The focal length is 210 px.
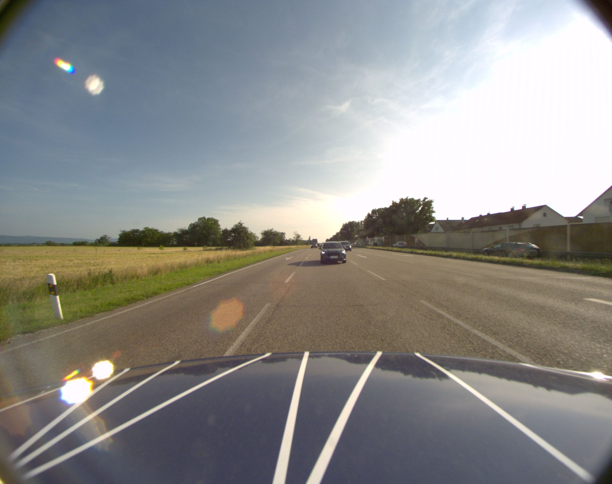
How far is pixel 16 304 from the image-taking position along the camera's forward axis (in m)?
6.85

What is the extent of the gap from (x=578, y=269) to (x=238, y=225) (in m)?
41.6

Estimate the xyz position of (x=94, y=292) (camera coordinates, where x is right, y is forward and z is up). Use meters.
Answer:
(-8.34, 8.43, -1.89)

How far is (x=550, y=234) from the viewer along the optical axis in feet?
67.1

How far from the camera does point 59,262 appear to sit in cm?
1755

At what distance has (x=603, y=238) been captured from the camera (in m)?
16.7

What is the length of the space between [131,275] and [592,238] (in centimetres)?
3247

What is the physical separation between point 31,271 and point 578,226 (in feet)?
129

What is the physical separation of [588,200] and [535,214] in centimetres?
1211

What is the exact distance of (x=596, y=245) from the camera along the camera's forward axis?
674 inches

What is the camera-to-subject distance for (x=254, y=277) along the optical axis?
1090 cm

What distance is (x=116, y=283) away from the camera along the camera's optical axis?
9630 mm

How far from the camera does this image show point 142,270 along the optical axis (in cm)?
1118

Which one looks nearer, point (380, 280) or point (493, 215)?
point (380, 280)

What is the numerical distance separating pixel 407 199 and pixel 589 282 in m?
61.8

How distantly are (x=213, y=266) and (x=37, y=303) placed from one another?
27.8 ft

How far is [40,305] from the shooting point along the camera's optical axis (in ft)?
21.7

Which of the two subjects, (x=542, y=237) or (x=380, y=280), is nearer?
(x=380, y=280)

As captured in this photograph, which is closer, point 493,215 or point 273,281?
point 273,281

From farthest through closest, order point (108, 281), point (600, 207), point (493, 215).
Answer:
point (493, 215)
point (600, 207)
point (108, 281)

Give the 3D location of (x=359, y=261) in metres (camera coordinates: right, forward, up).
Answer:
(3.93, 16.31, -1.28)

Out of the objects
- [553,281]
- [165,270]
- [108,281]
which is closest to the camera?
[553,281]

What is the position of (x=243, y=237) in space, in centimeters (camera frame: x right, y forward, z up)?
(-1153, 3900, 125)
